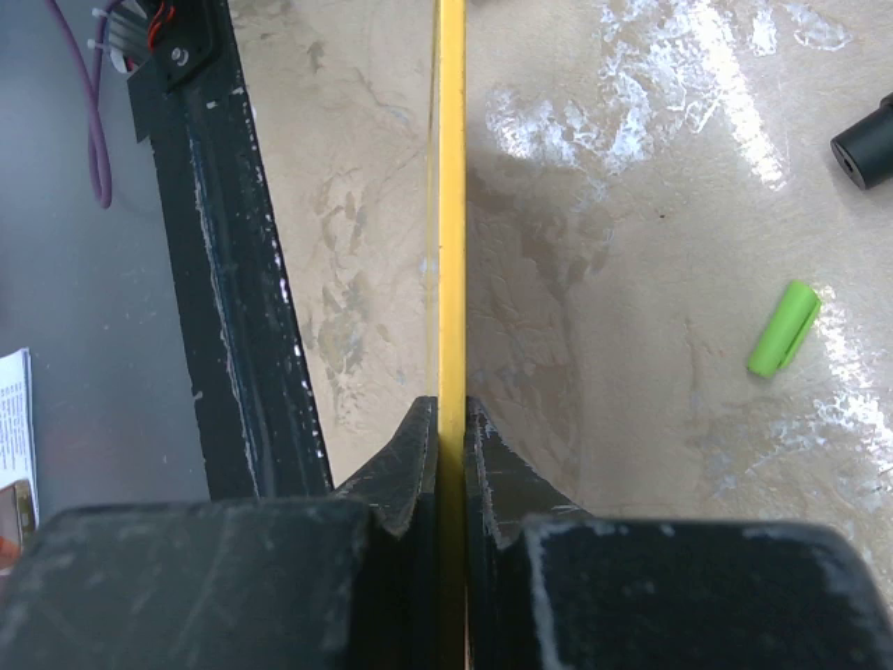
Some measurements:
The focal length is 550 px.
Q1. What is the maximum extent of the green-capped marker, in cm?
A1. 4.1

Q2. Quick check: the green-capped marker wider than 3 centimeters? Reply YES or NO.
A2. NO

